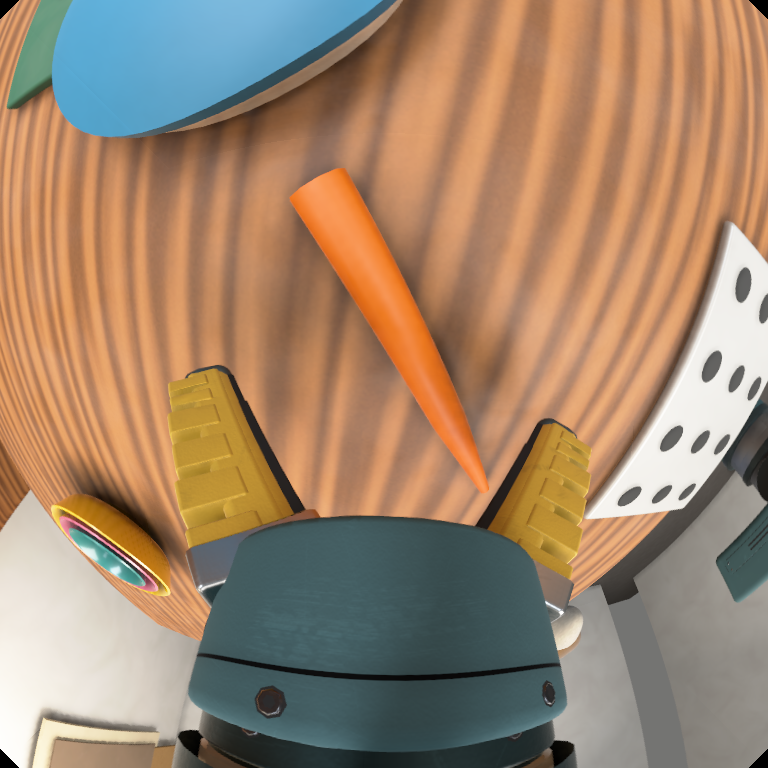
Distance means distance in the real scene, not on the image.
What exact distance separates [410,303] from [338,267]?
2.8 centimetres

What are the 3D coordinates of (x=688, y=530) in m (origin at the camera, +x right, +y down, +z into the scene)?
(2.875, 1.383, 1.795)

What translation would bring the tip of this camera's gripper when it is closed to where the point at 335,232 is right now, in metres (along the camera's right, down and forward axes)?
(-0.016, -0.064, -0.025)

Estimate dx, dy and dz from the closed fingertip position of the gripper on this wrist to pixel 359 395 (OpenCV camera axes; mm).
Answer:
(-12, -11, 28)

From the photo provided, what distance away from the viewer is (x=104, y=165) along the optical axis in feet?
0.274

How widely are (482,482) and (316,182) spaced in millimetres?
157

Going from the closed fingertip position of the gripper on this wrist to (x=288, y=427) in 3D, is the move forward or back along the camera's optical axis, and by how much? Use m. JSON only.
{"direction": "forward", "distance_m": 0.039}

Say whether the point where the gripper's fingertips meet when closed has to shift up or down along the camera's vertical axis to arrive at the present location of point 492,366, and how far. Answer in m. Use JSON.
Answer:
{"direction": "up", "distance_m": 0.024}

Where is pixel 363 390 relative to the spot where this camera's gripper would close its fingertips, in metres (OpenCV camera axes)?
(-0.010, -0.013, 0.027)

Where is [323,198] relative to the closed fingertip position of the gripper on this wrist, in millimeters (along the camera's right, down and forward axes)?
(-19, -73, -31)

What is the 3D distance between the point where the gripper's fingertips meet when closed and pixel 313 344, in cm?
4.8

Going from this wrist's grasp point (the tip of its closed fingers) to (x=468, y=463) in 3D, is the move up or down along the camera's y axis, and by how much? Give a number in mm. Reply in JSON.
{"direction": "down", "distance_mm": 23}

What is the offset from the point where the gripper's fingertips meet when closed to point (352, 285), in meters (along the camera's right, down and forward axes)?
(-0.011, -0.049, -0.014)

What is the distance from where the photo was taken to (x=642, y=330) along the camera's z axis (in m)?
0.123

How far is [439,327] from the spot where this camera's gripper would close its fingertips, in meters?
0.046

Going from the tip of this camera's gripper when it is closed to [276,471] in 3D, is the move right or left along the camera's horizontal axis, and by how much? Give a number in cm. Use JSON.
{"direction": "left", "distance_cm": 2.6}

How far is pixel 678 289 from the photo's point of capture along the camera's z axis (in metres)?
0.110

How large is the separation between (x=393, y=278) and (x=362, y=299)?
0.042 ft

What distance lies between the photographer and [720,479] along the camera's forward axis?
1.475 meters

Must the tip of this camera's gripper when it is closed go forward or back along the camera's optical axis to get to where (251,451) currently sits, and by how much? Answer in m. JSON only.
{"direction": "back", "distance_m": 0.045}
